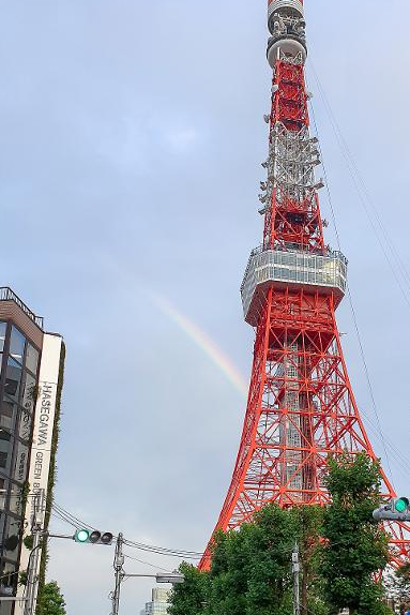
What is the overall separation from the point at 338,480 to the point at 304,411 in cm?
4135

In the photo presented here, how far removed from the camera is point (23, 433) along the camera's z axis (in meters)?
37.5

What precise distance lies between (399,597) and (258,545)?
16.8 meters

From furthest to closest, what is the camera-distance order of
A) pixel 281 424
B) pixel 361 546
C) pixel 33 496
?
pixel 281 424
pixel 33 496
pixel 361 546

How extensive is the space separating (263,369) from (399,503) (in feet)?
175

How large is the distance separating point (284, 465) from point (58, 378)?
31.1 m

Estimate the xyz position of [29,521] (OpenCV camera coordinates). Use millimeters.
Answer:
(-8428, 10271, 36654)

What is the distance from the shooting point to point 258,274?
75.2 meters

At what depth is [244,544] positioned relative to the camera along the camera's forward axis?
43.3 m

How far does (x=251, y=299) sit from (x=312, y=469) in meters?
18.8

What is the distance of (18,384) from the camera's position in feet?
123

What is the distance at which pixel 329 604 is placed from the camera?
29.8 metres

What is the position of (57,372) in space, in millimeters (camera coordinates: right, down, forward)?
(-7884, 3463, 40397)

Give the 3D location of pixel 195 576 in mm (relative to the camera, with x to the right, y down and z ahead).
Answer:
(-685, 19868, 55929)

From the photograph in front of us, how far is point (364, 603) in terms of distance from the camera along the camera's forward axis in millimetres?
28310

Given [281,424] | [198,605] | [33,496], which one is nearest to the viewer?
[33,496]

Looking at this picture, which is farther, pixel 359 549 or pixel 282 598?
pixel 282 598

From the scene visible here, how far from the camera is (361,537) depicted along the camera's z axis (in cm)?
2936

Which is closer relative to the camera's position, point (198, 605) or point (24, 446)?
point (24, 446)

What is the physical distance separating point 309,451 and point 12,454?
38.4 metres

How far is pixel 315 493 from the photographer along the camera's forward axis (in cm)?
6632

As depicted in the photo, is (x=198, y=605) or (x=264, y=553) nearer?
(x=264, y=553)

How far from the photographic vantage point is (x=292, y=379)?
71973 mm
